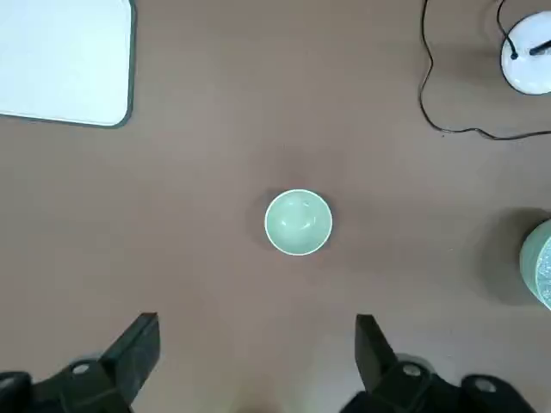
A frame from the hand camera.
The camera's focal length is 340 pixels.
Query: Distance of the spot at (455, 40) from the lens?
A. 1.794 meters
B. 0.600 meters
C. 1.245 meters
D. 0.864 meters
Result: B
Query: How much is the distance from the spot at (269, 368) to the spot at (30, 205)?
A. 0.316 meters
B. 0.578 meters
Result: B
Query: Estimate depth: the spot at (372, 73).
A. 0.609 meters
B. 0.140 meters
C. 0.292 meters
Result: A
Query: What distance separates the spot at (269, 368) from the camera?
A. 2.099 meters
B. 1.210 meters
C. 0.402 meters
D. 0.697 meters
Result: D
